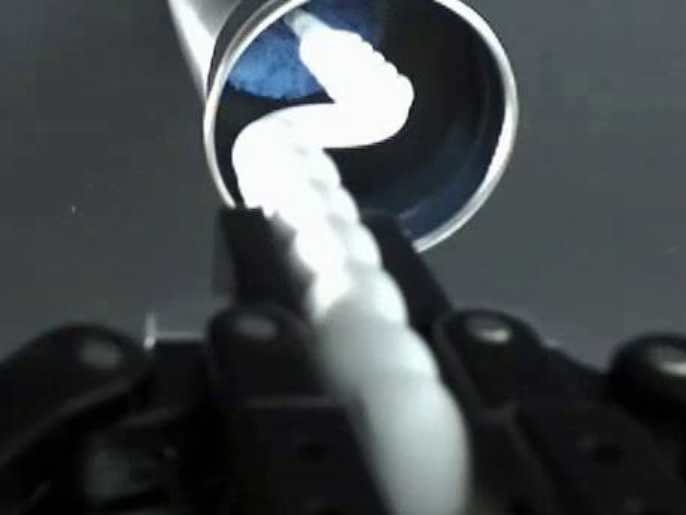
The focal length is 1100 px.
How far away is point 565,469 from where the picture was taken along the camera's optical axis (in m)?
0.103

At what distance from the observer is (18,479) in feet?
0.327

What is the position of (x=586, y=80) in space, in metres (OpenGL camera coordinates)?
(0.119, 0.090, -0.584)

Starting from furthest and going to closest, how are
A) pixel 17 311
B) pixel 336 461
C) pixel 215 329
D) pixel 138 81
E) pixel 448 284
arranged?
pixel 448 284
pixel 17 311
pixel 138 81
pixel 215 329
pixel 336 461

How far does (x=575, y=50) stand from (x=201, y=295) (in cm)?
22.9

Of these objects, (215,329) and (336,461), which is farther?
(215,329)

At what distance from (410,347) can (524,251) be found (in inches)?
19.90

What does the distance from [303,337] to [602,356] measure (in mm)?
572

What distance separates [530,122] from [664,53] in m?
0.071

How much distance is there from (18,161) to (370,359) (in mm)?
449

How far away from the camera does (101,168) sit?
555mm

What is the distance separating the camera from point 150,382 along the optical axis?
12.0 centimetres

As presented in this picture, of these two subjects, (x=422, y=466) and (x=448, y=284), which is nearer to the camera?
(x=422, y=466)

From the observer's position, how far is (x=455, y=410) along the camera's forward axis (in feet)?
0.405

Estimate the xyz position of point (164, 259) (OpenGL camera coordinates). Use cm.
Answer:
(-9.6, -0.1, -59.0)

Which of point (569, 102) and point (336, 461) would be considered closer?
point (336, 461)

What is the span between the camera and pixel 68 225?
1.863 feet

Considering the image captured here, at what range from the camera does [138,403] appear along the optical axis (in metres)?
0.118

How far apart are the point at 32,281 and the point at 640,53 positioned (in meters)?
0.332

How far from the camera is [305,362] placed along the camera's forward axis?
0.405ft

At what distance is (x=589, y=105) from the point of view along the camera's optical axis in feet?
1.945

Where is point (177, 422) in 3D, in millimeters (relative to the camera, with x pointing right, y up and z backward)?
(-18, -18, -121)

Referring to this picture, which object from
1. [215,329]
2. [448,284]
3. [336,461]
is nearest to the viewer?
[336,461]
